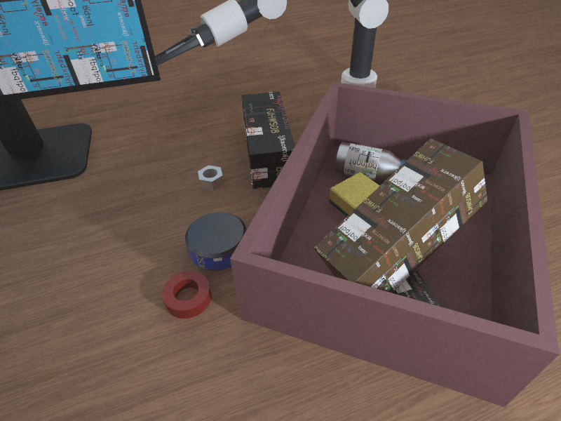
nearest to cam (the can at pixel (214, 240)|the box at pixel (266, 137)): the can
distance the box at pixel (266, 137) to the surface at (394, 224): 29.0 cm
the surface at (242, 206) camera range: 63.2 cm
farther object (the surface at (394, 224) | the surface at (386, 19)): the surface at (386, 19)
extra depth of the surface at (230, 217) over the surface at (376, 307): 19.3 cm
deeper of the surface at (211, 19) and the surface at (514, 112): the surface at (211, 19)
